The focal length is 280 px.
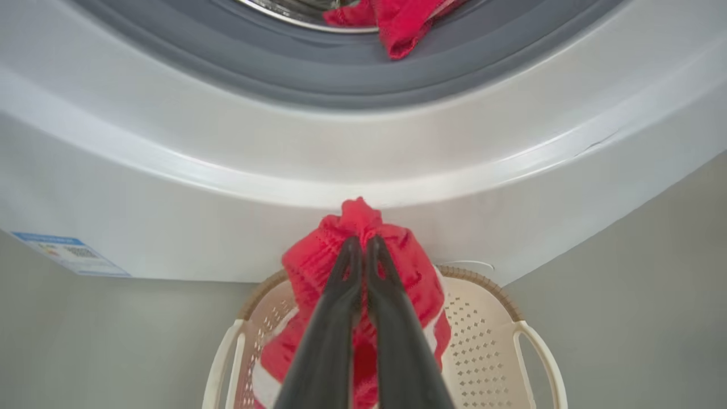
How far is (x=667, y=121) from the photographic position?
0.161 meters

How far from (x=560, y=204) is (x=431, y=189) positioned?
0.122 meters

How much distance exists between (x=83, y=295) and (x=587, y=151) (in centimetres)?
55.8

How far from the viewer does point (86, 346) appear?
304 mm

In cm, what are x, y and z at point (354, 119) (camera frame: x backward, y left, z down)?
(-18.4, 0.6, -5.2)

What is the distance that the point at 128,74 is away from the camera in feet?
0.493

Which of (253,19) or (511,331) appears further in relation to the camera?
(511,331)

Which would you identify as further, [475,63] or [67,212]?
[67,212]

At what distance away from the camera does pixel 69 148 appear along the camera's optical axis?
17.1 cm

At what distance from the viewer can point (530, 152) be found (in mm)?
194

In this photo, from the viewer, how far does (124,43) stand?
136mm

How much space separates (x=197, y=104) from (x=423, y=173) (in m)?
0.166

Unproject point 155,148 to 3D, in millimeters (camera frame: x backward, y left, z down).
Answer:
(-192, 148, -35)

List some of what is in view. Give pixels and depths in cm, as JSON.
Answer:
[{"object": "white washing machine", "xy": [226, 187], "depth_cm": 21.6}, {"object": "cream basket", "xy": [493, 324], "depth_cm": 28.1}]

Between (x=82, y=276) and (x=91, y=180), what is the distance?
250 millimetres

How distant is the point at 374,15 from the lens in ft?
0.578

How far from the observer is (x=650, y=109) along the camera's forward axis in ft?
0.508

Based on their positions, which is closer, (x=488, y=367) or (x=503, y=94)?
(x=503, y=94)
